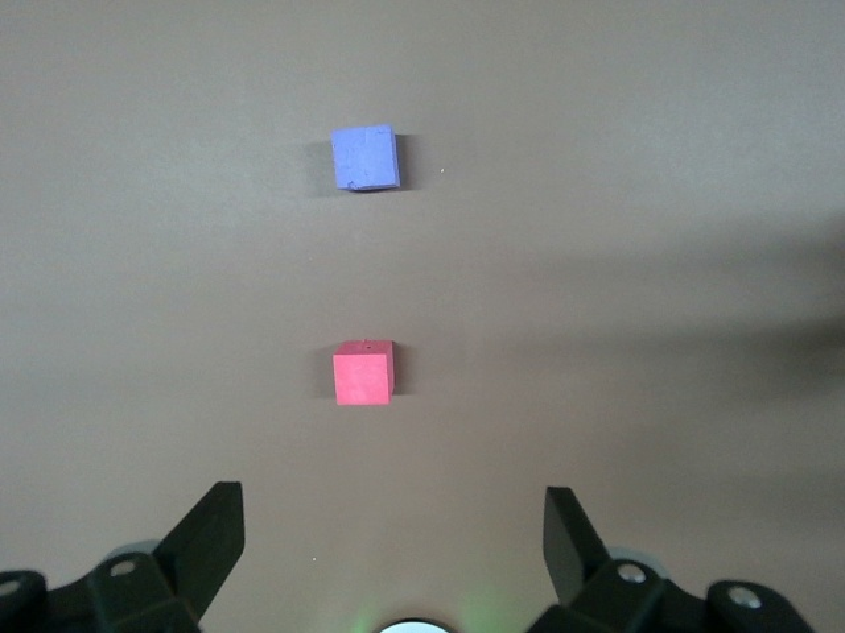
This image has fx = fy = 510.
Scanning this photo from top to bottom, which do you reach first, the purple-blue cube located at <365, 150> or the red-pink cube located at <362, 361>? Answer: The purple-blue cube.
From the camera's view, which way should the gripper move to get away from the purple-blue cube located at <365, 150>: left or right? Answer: Right.
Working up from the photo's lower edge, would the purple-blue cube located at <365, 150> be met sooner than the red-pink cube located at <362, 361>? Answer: No.
